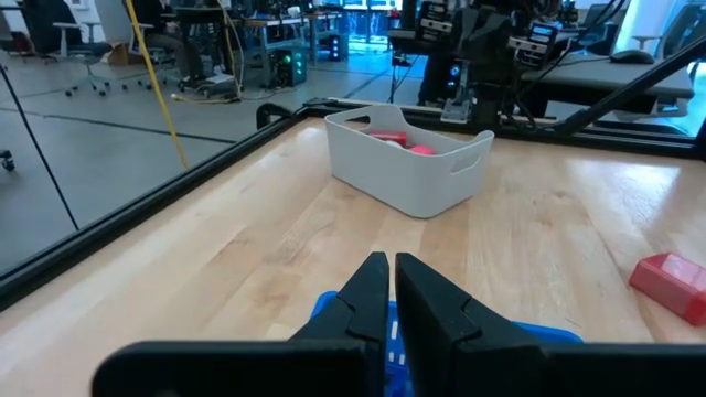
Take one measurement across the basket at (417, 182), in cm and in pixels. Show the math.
True size ≈ 20.8 cm
Edges: (328, 140), (482, 182)
Apparent size = sqrt((482 - 328)^2 + (182 - 140)^2) = 160 px
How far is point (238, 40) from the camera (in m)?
4.506
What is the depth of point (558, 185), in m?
0.503
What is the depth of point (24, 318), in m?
0.278
